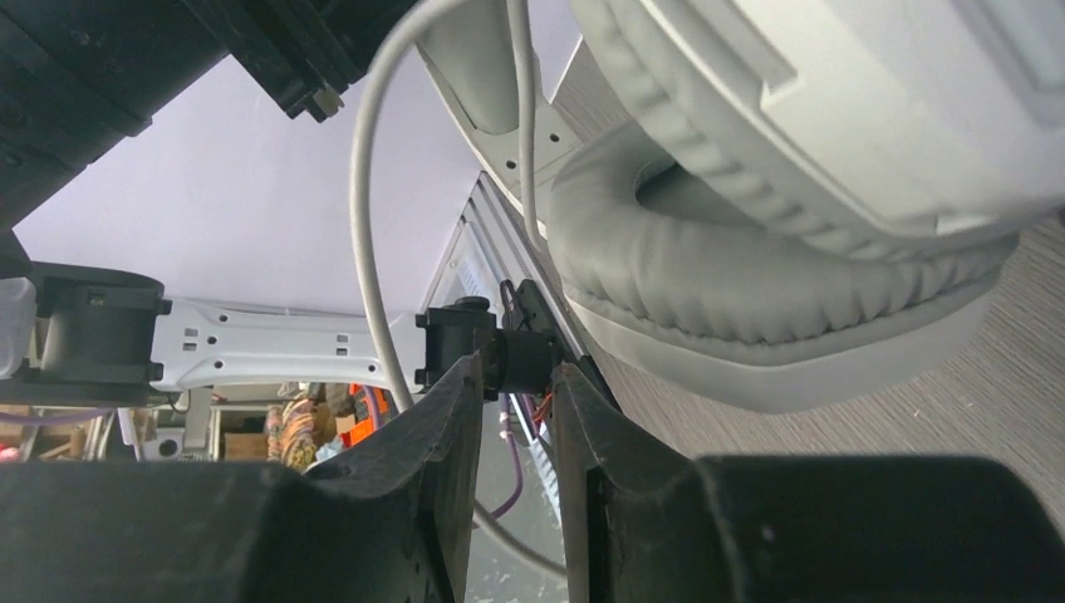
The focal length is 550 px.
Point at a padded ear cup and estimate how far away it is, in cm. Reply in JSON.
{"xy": [675, 266], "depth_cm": 11.7}
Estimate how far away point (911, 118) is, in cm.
6.6
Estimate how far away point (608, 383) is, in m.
0.481
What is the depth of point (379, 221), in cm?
74.3
